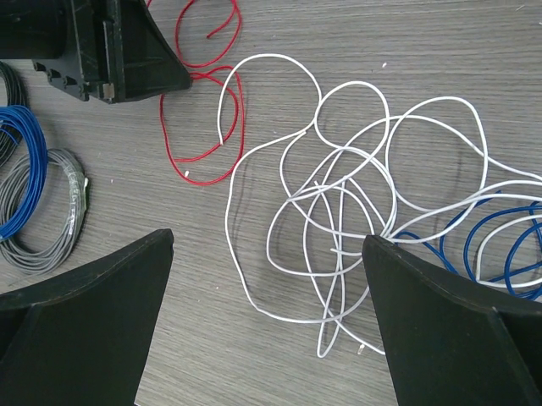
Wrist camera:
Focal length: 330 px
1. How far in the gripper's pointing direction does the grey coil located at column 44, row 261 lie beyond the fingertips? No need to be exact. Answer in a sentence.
Measured along the approach axis, the fingertips are short of the grey coil located at column 44, row 261 by 7 cm.
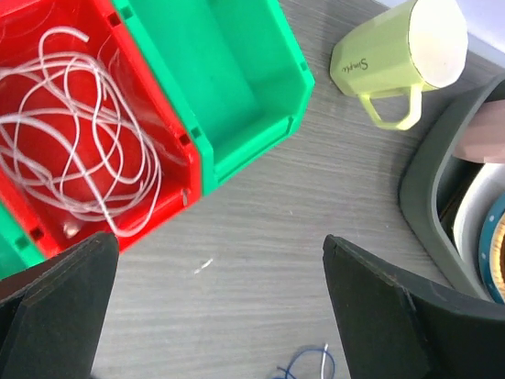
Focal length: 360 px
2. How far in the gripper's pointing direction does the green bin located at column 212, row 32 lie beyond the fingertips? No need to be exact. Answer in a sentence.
Measured along the approach axis, the fingertips are short of the green bin located at column 212, row 32 by 25 cm.
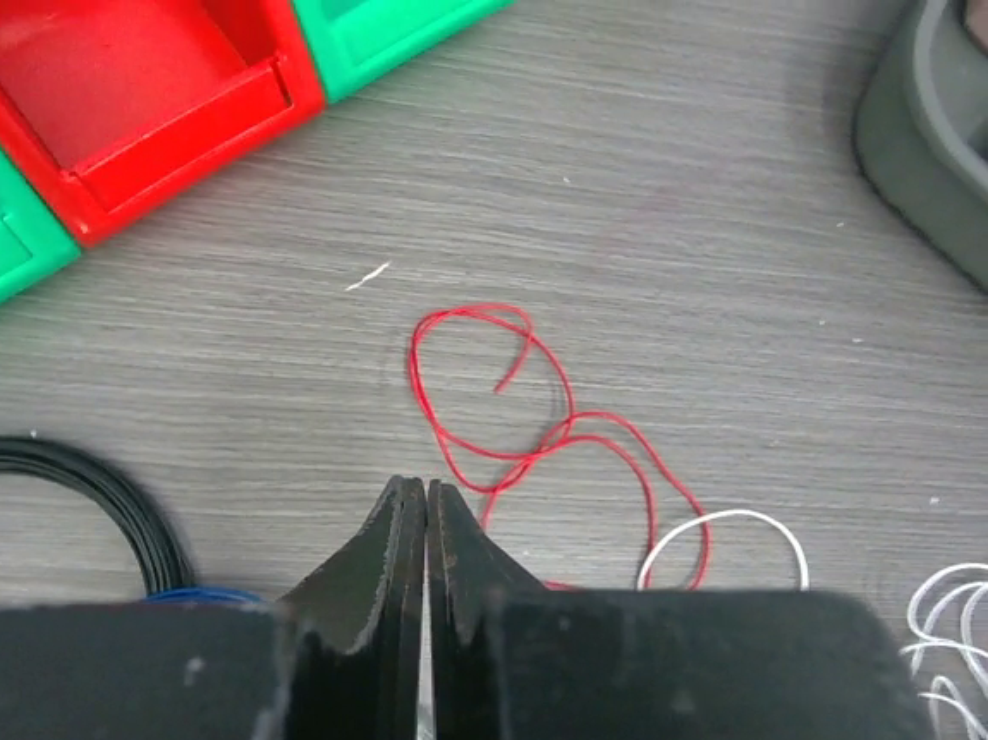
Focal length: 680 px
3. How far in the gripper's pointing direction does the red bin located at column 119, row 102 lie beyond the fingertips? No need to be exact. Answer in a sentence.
Measured along the approach axis, the fingertips are short of the red bin located at column 119, row 102 by 22 cm.
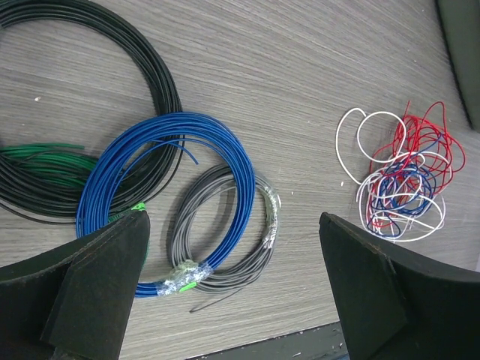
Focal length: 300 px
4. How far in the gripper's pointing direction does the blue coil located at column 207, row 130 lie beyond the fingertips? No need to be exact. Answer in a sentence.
Measured along the approach axis, the fingertips are short of the blue coil located at column 207, row 130 by 9 cm.
